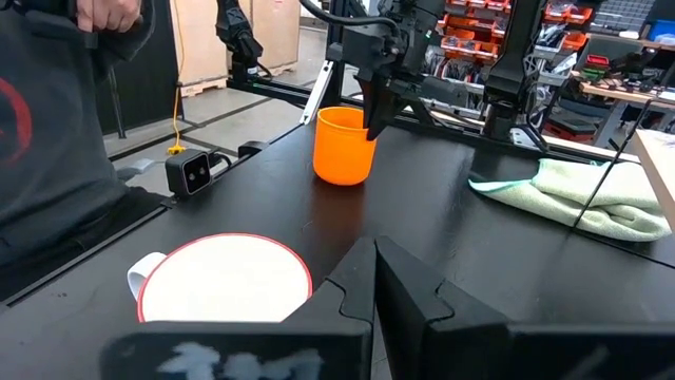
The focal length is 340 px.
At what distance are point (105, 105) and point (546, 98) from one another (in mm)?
2869

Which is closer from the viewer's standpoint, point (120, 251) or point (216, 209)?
point (120, 251)

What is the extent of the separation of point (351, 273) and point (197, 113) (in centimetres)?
329.3

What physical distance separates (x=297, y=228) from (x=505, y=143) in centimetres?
49.6

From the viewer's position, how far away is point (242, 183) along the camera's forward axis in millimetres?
457

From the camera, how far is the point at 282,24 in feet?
11.966

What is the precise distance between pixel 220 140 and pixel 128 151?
2.058 ft

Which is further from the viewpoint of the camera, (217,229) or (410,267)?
(217,229)

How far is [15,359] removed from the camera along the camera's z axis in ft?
0.751

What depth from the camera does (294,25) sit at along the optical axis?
3.792m

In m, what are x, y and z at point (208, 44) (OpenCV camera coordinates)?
(-1.226, -1.364, 3.144)

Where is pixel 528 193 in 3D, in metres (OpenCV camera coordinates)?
(0.270, 0.003, 0.485)

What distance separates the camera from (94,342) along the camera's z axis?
24.5cm

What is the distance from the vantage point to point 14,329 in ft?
0.806

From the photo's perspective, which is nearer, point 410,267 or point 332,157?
point 410,267

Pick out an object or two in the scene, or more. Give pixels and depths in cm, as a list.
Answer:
- person (53, 126): 44.5 cm

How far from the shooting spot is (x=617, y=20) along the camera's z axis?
9.647ft

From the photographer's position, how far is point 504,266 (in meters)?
0.376
